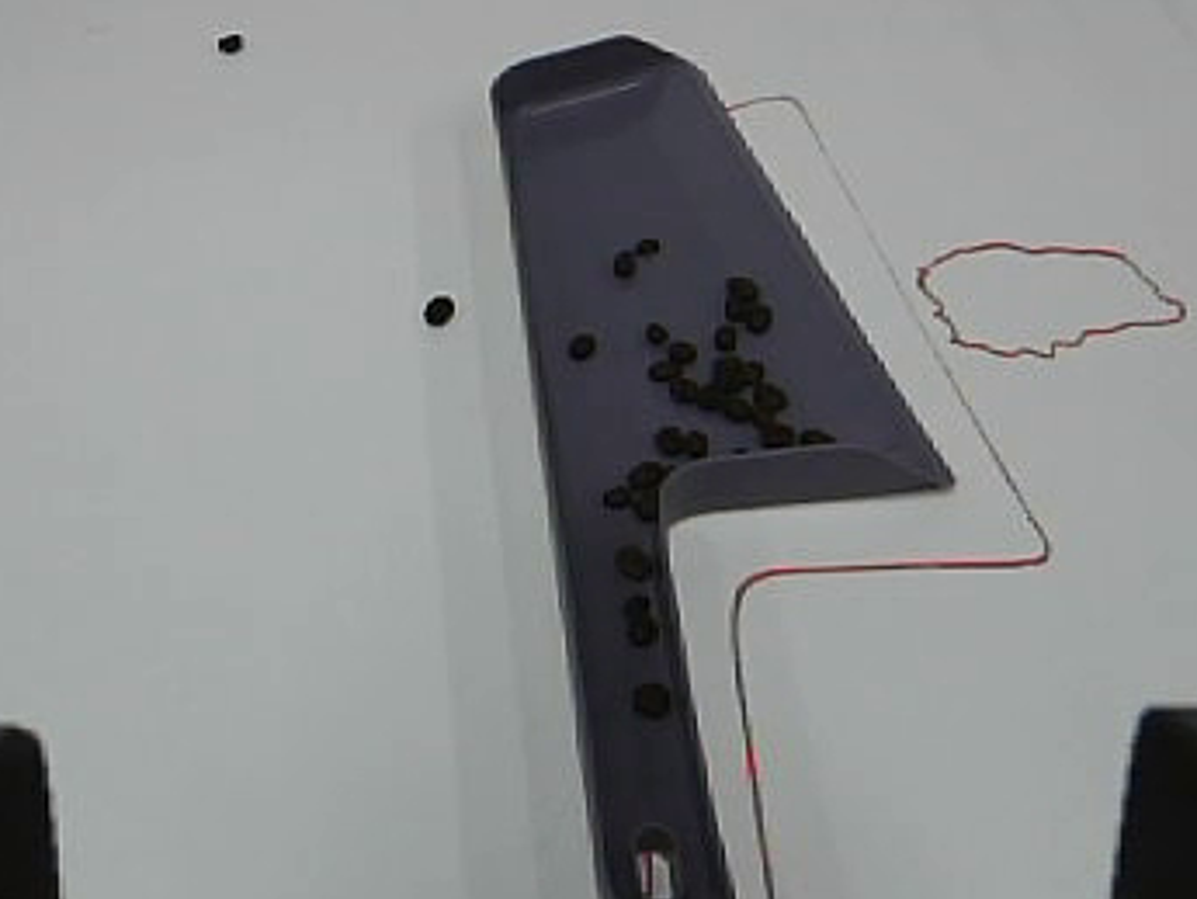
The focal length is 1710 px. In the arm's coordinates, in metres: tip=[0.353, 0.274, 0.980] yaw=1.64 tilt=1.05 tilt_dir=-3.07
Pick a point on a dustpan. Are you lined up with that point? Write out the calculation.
Dustpan: pixel (643, 640)
Spot straight below the gripper: below the picture
Offset right in the picture ~ 0.024 m
Offset up in the picture ~ 0.172 m
Picture right, in the arm's axes = (cos(yaw), sin(yaw)) = (cos(1.64), sin(1.64)) = (-0.069, 0.998)
Picture up, in the arm's axes = (-sin(yaw), cos(yaw)) = (-0.998, -0.069)
Move = offset right * picture right + offset up * picture up = 0.024 * (-0.069, 0.998) + 0.172 * (-0.998, -0.069) = (-0.173, 0.012) m
New position = tip + move = (0.353, 0.274) + (-0.173, 0.012) = (0.180, 0.286) m
Length of the move = sqrt((-0.173)**2 + 0.012**2) = 0.173 m
Lined up (within 0.02 m)? 0.173 >= 0.02, so no
